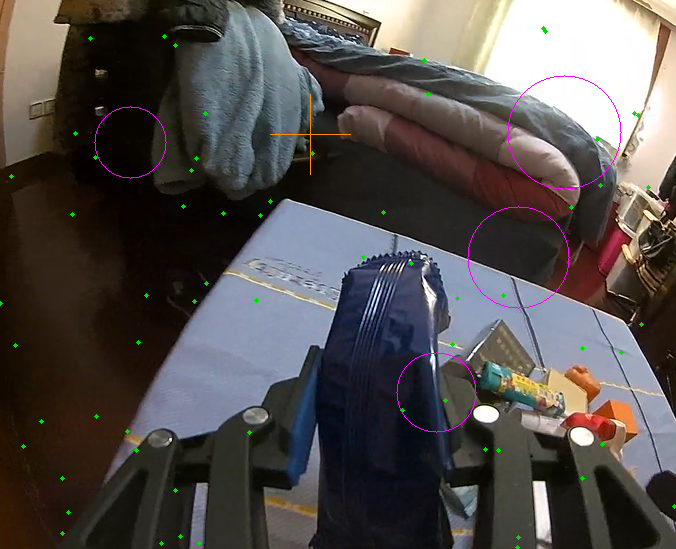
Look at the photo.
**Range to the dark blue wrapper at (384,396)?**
0.086 m.

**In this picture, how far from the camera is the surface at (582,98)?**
1.964 m.

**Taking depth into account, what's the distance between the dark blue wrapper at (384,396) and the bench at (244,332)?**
0.157 m.

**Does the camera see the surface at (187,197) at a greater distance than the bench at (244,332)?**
Yep.

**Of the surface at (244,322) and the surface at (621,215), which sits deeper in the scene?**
The surface at (621,215).

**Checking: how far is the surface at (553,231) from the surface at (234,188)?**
0.584 m.

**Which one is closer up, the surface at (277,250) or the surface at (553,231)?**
The surface at (277,250).

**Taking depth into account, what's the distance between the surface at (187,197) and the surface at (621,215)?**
2.637 m.

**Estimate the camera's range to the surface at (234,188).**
0.486 m.

